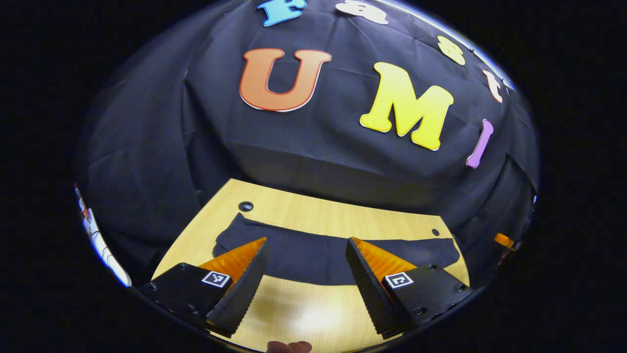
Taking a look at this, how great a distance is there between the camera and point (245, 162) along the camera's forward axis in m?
0.58

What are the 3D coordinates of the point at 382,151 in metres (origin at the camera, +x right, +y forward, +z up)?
(0.249, 0.504, 0.113)

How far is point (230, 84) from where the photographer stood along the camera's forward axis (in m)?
0.43

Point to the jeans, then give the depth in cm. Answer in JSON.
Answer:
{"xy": [313, 257], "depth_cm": 39.9}

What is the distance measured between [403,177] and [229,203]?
0.69 m

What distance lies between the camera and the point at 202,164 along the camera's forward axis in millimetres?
602

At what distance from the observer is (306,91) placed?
435 mm

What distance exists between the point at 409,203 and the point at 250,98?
819mm

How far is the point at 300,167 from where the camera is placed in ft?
1.86

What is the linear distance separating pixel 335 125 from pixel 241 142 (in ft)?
1.14

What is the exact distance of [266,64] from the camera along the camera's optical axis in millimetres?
392

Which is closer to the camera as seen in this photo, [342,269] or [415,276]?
[415,276]

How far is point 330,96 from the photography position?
436 millimetres

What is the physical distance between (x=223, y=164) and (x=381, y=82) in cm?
72.5

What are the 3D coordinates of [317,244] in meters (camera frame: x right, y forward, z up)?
(0.016, 0.444, -0.225)

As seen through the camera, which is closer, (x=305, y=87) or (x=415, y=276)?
(x=415, y=276)

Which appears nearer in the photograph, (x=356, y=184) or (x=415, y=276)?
(x=415, y=276)

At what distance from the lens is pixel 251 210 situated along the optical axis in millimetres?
522
